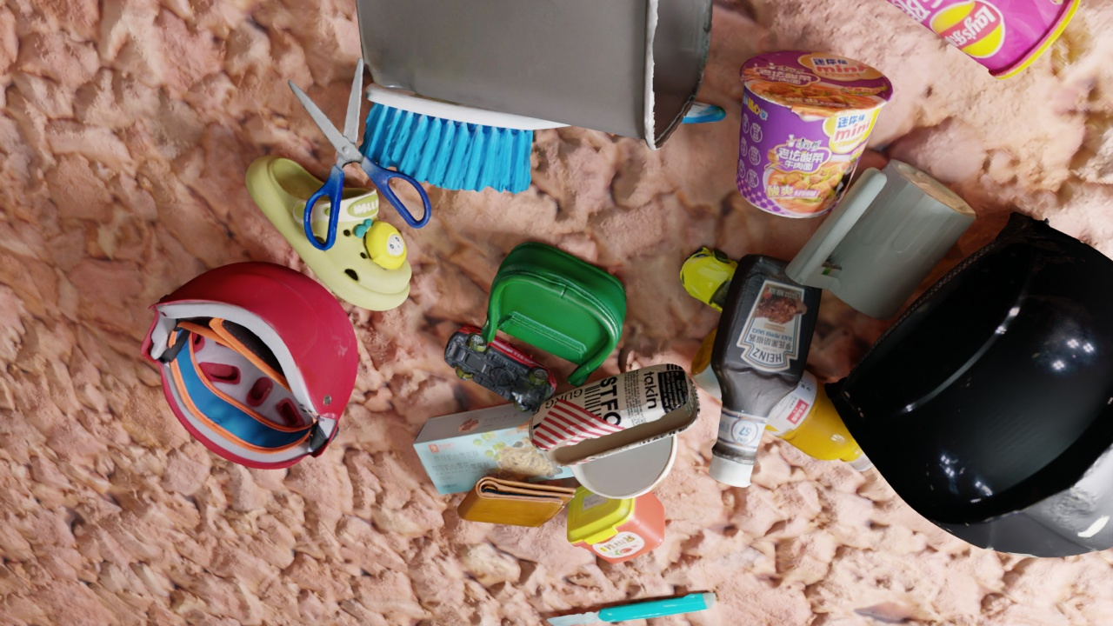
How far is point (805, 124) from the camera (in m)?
0.562
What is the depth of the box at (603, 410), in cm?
76.8
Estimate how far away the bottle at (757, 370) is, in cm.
68.5
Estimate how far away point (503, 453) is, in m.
0.842
